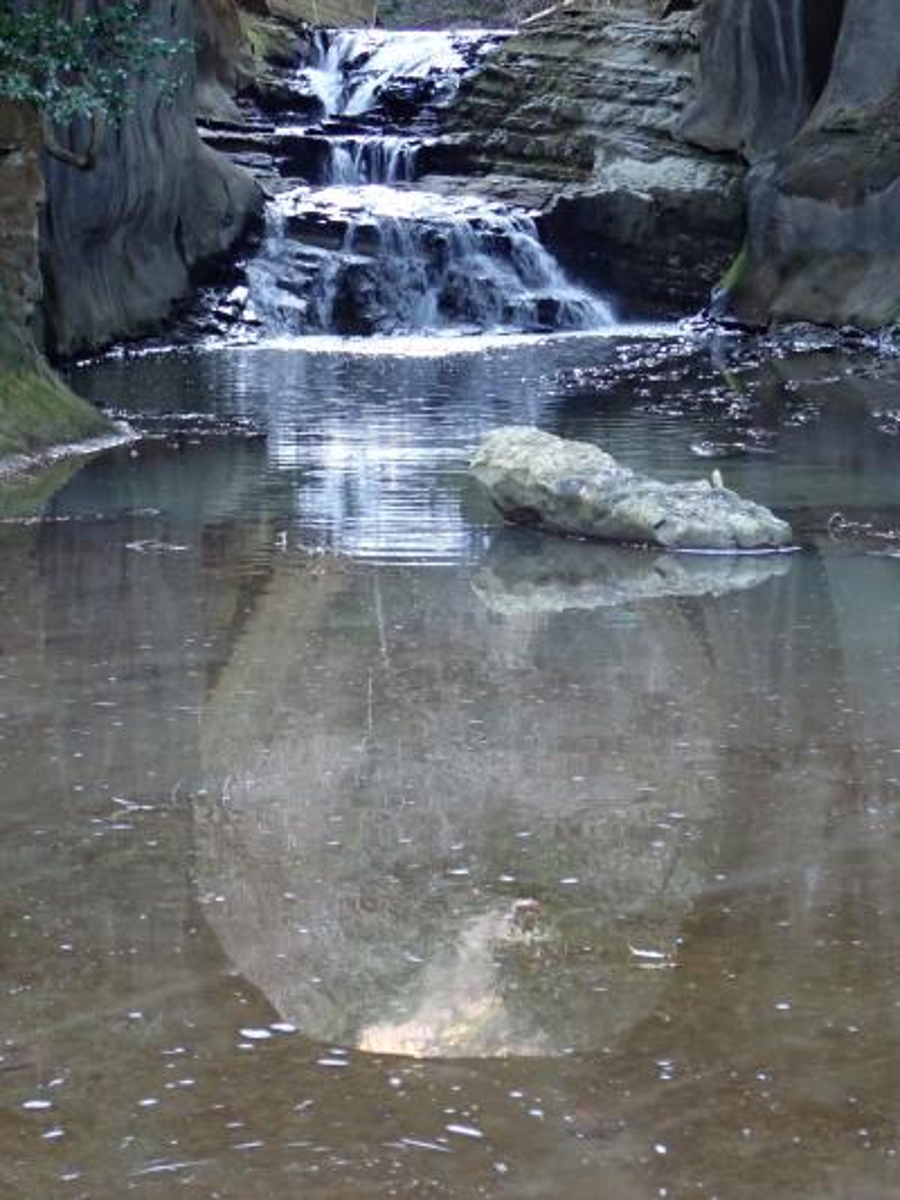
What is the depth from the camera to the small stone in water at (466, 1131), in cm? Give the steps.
Edges: (447, 1127), (482, 1134)
Real size across the view: about 6.3 cm
Size in pixels = sqrt((482 - 447)^2 + (1134 - 1127)^2) = 36 px
Focal length: about 1990 px
Depth = focal length * real size / size in pixels = 1990 * 6.3 / 36 = 348.2 cm
